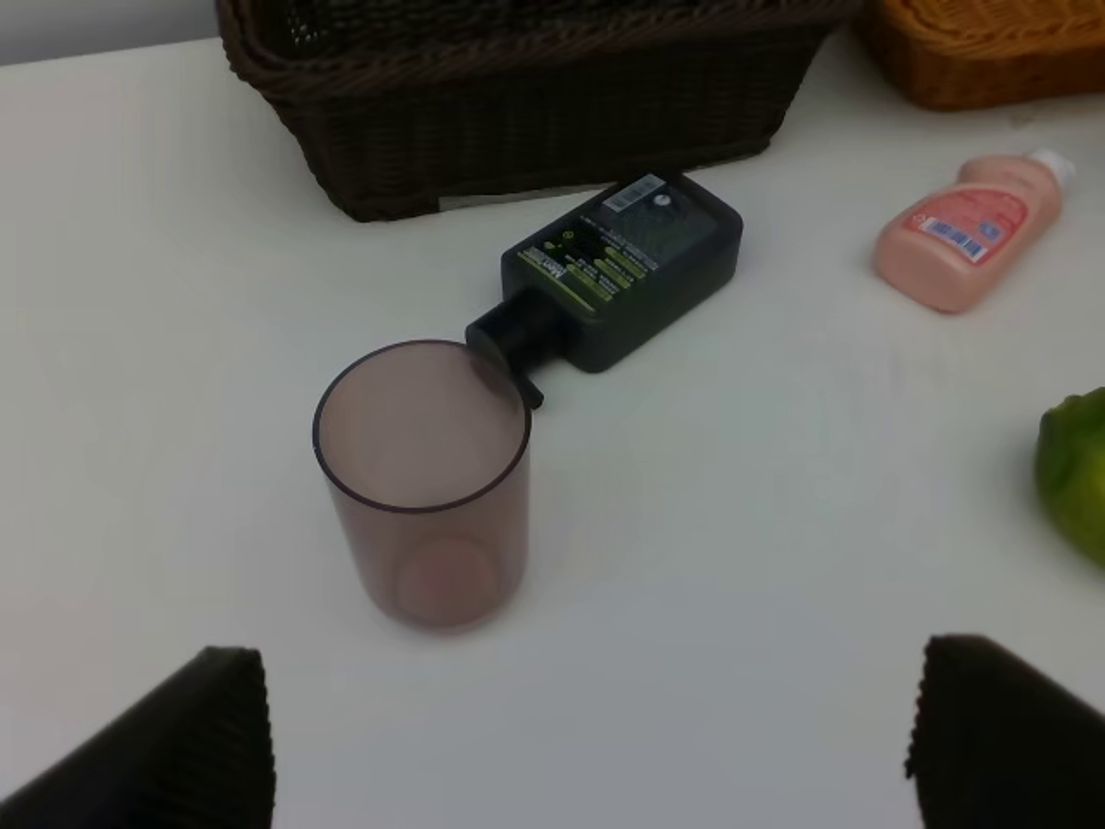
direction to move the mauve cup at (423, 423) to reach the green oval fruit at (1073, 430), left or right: right
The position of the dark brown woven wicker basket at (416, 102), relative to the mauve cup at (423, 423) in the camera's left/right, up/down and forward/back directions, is 1 centimeter to the left, 14 centimeters up and 9 centimeters forward.
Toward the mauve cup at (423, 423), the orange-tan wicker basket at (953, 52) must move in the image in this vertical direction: down.
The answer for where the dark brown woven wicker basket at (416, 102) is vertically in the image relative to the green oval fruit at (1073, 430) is up.
